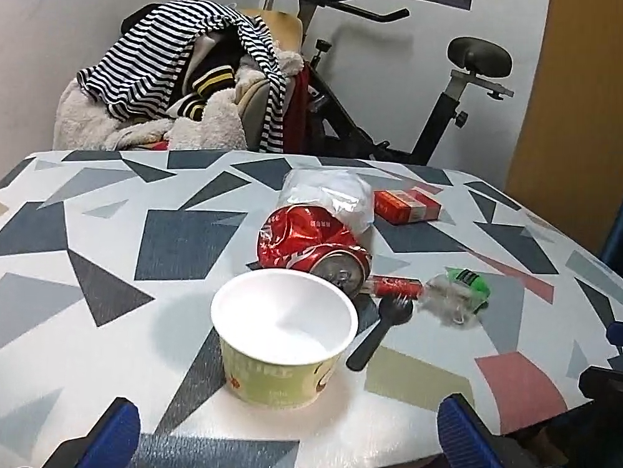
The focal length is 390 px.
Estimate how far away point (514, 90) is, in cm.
103.4
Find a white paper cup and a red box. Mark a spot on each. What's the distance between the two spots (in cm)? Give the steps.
White paper cup: at (286, 337), depth: about 27.4 cm
Red box: at (407, 206), depth: about 46.3 cm
Difference across the image: about 20.9 cm
Depth difference = 46.3 - 27.4 = 18.9 cm
Total distance = sqrt(difference across the image^2 + depth difference^2) = sqrt(20.9^2 + 18.9^2) = 28.2 cm
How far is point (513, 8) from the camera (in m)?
0.883
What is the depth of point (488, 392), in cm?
25.4
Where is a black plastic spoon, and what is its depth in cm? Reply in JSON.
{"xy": [379, 331], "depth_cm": 29.8}
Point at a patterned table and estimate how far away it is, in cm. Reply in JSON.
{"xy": [39, 275], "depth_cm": 30.3}
